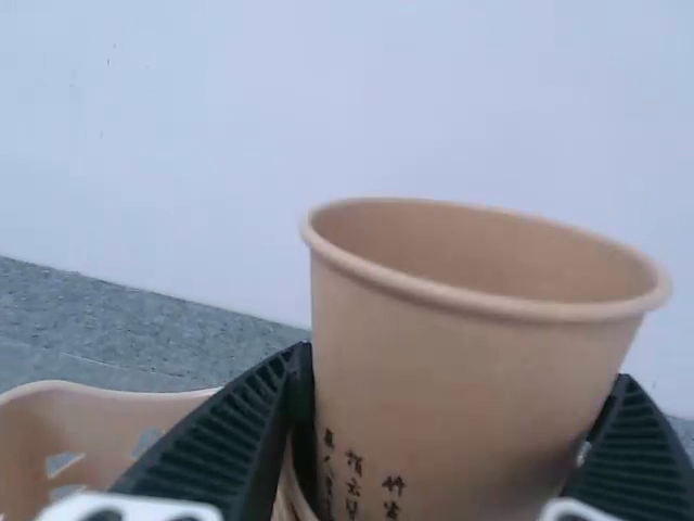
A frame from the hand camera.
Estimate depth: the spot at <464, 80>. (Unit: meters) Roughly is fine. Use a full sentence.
The distance between the lens and the spot at <464, 80> is 0.31 m.

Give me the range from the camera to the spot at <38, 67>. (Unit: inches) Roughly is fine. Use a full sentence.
The distance from the camera to the spot at <38, 67> is 13 in.

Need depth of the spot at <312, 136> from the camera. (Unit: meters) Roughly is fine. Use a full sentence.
The range from the camera to the spot at <312, 136> is 0.34 m.

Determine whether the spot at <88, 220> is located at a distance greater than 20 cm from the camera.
Yes

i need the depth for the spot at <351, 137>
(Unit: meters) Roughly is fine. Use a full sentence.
The distance between the lens and the spot at <351, 137> is 0.33 m.

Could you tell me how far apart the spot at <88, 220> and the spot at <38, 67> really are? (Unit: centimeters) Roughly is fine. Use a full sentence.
Measured in 3D, the distance from the spot at <88, 220> to the spot at <38, 67> is 11 cm.

